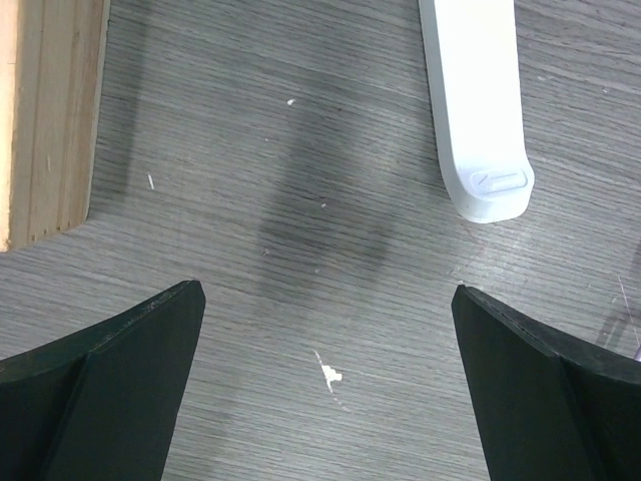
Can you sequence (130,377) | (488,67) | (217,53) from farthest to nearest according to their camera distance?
(217,53) > (488,67) > (130,377)

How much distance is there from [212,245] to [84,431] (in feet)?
0.39

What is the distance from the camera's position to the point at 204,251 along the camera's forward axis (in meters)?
0.20

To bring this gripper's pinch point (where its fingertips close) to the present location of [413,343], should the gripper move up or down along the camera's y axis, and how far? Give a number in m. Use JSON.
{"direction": "down", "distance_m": 0.030}

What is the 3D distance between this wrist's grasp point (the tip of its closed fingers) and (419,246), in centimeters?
6.5

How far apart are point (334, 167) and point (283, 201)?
2.7 centimetres

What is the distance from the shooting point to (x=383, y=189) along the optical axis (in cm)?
19.0

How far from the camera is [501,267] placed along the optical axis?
0.645ft

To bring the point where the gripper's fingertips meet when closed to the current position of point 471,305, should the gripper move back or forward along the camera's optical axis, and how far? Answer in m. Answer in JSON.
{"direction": "back", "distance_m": 0.021}

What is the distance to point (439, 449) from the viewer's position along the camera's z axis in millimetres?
219

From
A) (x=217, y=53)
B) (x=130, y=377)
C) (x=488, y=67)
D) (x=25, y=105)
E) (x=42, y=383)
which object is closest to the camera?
(x=42, y=383)

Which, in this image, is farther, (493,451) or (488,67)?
(488,67)

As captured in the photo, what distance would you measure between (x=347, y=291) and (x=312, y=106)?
8.3cm

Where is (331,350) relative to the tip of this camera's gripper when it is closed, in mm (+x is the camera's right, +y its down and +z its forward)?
(3, 34, 58)

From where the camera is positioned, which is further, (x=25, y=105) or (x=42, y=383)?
(x=25, y=105)

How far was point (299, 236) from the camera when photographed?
0.20 meters

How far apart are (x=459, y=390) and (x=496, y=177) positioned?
0.11 meters

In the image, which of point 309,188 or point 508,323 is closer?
point 508,323

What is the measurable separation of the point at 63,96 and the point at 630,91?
0.735 feet

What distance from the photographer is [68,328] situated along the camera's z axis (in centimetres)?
20.6

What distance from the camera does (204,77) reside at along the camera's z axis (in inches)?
7.10

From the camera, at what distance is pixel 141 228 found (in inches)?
7.68

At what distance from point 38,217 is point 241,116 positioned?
0.09m

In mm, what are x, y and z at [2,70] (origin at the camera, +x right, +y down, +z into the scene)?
(-94, -50, 130)

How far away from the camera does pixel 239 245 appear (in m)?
0.20

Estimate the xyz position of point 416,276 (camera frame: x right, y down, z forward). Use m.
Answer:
(0.044, 0.016, 0.198)

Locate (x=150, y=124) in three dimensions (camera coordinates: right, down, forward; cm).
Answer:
(-7.2, -4.9, 18.5)
